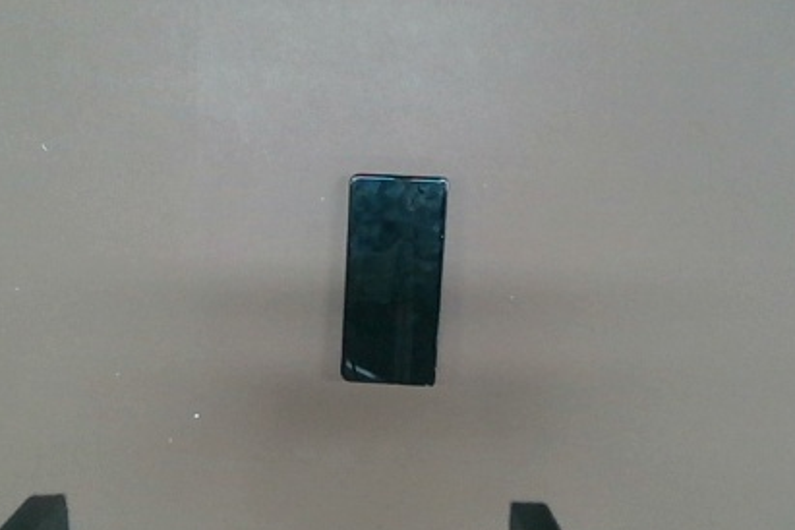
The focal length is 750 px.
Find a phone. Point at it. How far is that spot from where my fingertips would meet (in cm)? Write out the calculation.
Where the fingertips would meet: at (296, 519), depth ≈ 16.4 cm
Phone: at (393, 258), depth ≈ 56.0 cm
Forward = object depth - fingertip depth = 56.0 - 16.4 = 39.6 cm
Right of the fingertips ≈ 4.7 cm
Down from the fingertips ≈ -5.1 cm
Straight-line distance = sqrt(forward^2 + right^2 + down^2) = sqrt(39.6^2 + 4.7^2 + (-5.1)^2) = 40.2 cm
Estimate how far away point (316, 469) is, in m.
0.587
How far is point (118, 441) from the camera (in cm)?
58.7
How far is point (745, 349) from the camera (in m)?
0.567
